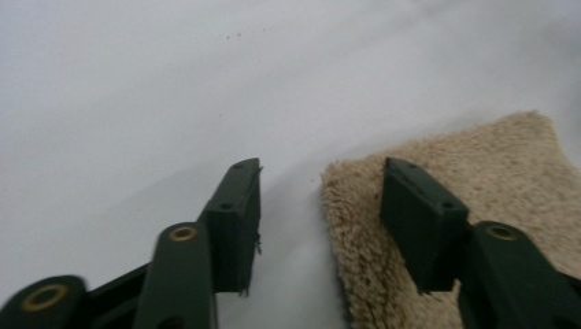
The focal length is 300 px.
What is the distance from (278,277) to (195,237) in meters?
0.058

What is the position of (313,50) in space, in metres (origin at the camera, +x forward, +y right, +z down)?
(0.165, 0.012, -0.064)

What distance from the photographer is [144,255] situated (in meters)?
0.111

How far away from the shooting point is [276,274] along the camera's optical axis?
0.114 meters

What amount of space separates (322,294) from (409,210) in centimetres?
5.3

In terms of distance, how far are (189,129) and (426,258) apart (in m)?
0.108

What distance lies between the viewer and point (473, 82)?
0.561ft

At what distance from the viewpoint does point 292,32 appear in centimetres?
16.9

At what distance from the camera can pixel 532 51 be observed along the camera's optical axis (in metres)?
0.189

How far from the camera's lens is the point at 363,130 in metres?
0.147

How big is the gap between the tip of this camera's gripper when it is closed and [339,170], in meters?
0.017

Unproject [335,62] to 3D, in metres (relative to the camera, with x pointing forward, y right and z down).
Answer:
(0.164, 0.024, -0.056)

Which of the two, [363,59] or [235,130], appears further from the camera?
[363,59]

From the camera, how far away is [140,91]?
0.459 ft

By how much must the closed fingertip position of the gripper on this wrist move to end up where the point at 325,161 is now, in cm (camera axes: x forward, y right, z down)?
(2.4, 0.6, -0.9)

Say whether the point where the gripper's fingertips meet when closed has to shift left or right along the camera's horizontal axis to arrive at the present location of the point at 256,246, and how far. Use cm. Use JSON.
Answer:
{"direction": "left", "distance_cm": 2.3}

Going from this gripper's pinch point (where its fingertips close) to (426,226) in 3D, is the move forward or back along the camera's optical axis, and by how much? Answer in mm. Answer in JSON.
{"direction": "back", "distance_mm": 40}

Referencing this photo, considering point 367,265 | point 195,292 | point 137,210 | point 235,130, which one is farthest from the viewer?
point 235,130

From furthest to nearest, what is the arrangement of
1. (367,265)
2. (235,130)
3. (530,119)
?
(530,119)
(235,130)
(367,265)

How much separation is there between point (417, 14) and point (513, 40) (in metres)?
0.065

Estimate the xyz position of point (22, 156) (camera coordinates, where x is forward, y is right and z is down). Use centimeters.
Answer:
(12.0, -10.9, -0.3)

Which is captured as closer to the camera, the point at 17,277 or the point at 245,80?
the point at 17,277

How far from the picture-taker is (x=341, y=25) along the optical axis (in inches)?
6.95

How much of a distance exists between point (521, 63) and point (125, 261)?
23.9 centimetres

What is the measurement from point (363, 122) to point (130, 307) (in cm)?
12.3

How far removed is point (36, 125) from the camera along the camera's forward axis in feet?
0.415

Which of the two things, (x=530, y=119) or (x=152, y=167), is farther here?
(x=530, y=119)
